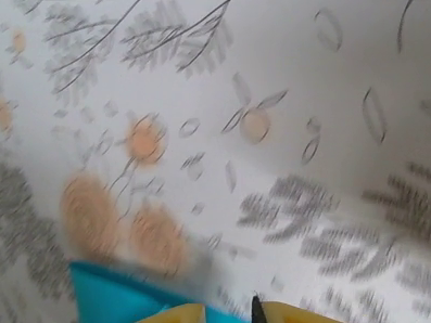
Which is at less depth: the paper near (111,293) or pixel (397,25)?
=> Pixel (397,25).
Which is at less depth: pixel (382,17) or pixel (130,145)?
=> Pixel (382,17).
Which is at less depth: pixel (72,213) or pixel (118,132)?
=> Pixel (118,132).
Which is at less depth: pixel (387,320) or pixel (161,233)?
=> Pixel (387,320).
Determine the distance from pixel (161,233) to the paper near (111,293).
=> About 41 mm.
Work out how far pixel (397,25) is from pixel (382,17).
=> About 4 mm.
